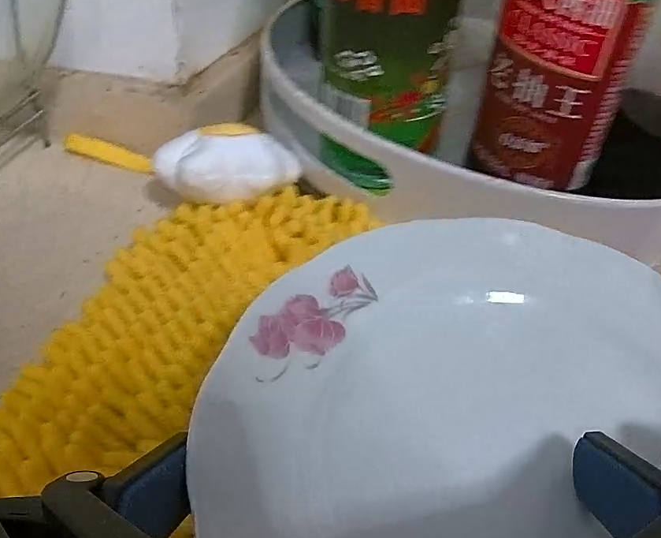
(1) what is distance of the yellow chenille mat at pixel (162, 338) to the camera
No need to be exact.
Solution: 21 centimeters
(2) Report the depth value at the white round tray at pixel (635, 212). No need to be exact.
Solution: 23 centimeters
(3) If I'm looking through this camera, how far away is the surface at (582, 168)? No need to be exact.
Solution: 25 centimeters
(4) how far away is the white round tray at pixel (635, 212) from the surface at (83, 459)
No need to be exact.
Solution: 24 centimeters
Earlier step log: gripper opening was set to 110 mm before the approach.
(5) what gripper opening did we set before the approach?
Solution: The gripper opening was set to 110 mm.
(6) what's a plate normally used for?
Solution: It's normally used for serving or holding food.
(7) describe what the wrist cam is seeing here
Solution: A white plate with a pink flower design is at the gripper's fingers over a yellow chenille mat, with a white round tray of bottles or cans behind it on a counter.
